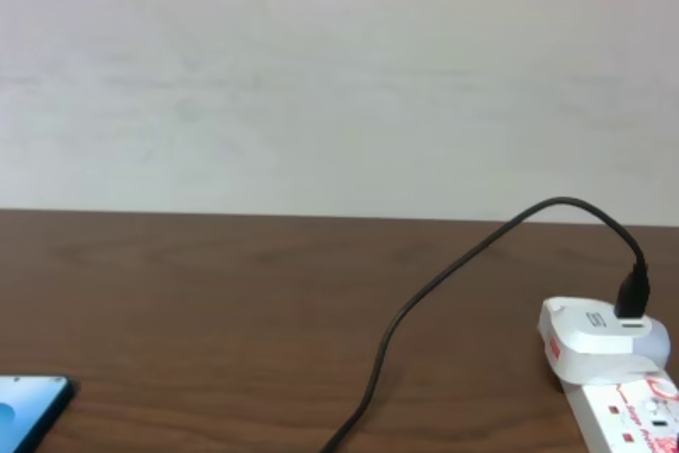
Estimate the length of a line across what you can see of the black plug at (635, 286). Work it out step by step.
Physical size ≈ 3.4 cm
Opposite edges: (627, 318), (642, 264)
Apparent size = √((642 − 627)² + (318 − 264)²) = 56 px
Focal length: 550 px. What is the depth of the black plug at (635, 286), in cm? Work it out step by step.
Depth = focal length × physical size ÷ apparent size = 550 × 3.4 ÷ 56 = 33.4 cm
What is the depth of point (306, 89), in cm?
54.4
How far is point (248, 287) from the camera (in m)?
0.48
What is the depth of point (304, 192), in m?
0.60
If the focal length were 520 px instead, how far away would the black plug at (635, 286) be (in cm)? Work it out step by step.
Depth = focal length × physical size ÷ apparent size = 520 × 3.4 ÷ 56 = 31.6 cm
